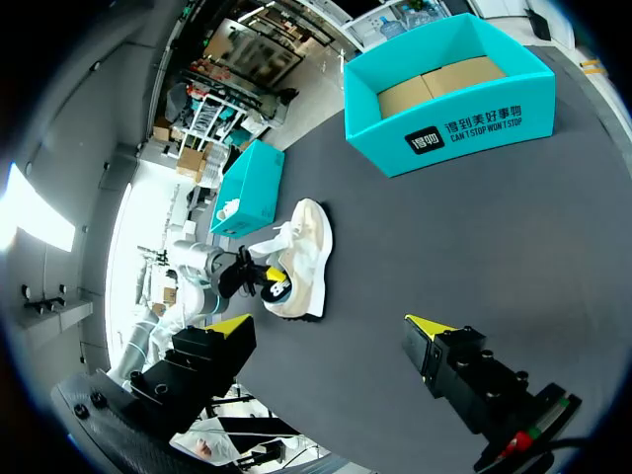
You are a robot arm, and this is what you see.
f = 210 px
Query: What's the as-the-crow-flies distance from the spot at [220, 92] to the spot at [208, 136]?
a: 2.16 metres
b: 1.36 metres
Result: b: 1.36 metres
Query: What's the as-the-crow-flies distance from the spot at [264, 218] to the shoe at [305, 237]?
a: 0.53 metres
b: 0.15 metres
c: 1.00 metres
d: 0.28 metres
Result: d: 0.28 metres
Query: What's the as-the-crow-flies distance from the spot at [152, 238] to the spot at [163, 235]?
a: 1.47 metres
b: 0.40 metres
c: 0.77 metres
Result: c: 0.77 metres
Query: What's the as-the-crow-flies distance from the spot at [339, 276] to the spot at [227, 89]?
a: 3.35 metres
b: 6.14 metres
Result: a: 3.35 metres
